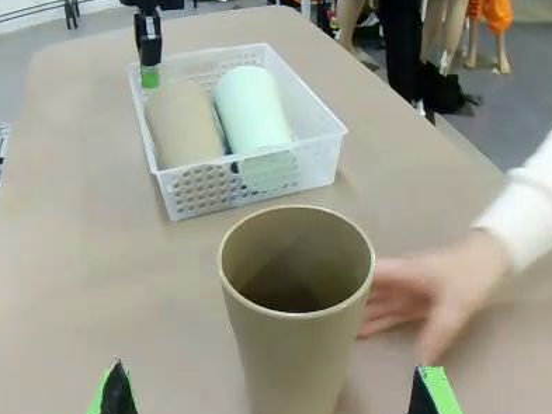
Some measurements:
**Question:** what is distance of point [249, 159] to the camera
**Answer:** 50.7 cm

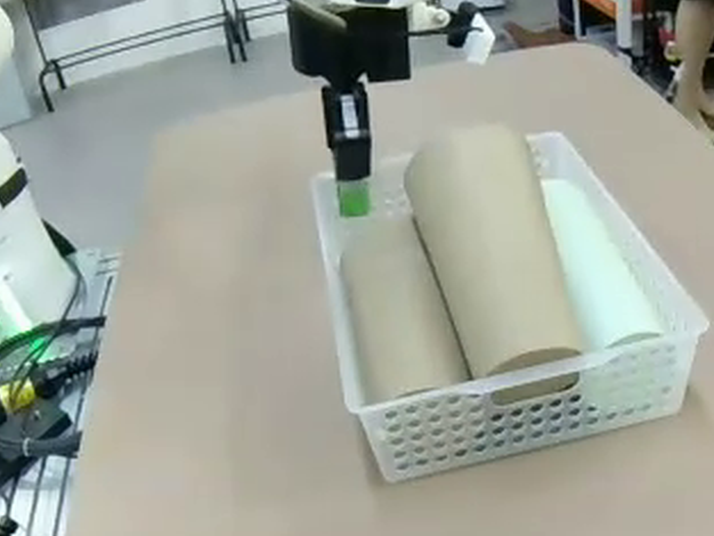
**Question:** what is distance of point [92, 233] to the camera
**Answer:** 270.4 cm

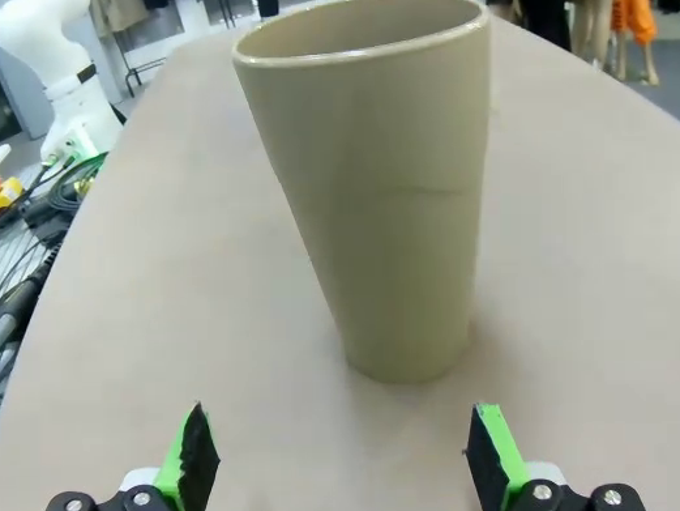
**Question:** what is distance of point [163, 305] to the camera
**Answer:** 29.3 cm

